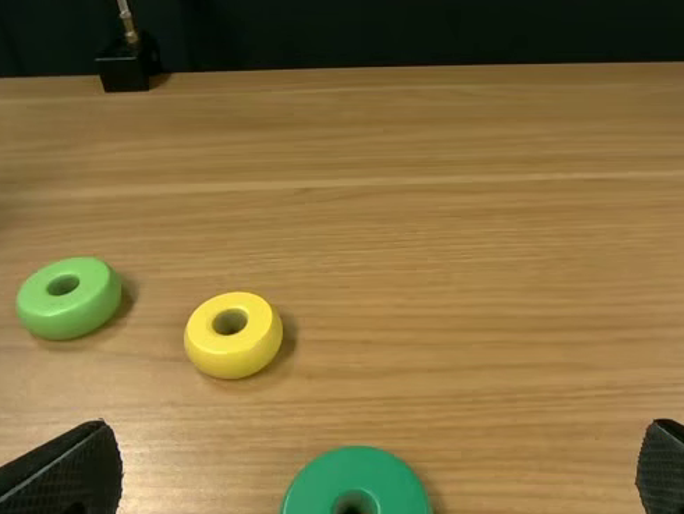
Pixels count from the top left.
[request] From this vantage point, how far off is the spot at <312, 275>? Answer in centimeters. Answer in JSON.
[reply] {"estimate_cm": 33.3}
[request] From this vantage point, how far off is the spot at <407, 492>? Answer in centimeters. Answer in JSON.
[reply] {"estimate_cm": 20.4}
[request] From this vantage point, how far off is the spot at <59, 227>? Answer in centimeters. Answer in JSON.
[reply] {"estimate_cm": 38.6}
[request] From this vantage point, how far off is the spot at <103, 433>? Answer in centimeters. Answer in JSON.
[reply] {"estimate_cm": 9.4}
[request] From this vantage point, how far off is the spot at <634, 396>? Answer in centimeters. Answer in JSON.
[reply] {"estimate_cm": 25.3}
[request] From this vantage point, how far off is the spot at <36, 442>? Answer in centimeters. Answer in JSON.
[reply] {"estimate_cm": 25.6}
